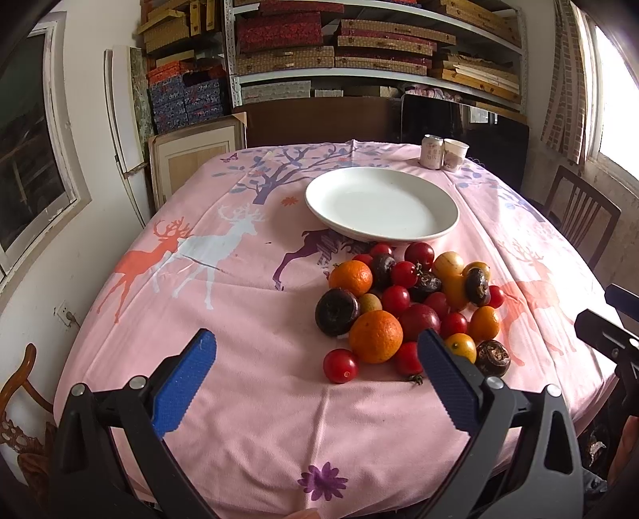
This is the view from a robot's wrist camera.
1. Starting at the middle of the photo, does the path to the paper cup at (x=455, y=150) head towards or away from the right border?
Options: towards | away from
towards
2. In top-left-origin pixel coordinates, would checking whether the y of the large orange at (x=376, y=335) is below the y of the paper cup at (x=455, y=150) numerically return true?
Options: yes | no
no
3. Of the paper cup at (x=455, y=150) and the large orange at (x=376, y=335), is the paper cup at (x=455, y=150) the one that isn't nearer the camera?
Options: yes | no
yes
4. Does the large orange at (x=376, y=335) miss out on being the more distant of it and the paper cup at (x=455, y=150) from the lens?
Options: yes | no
yes
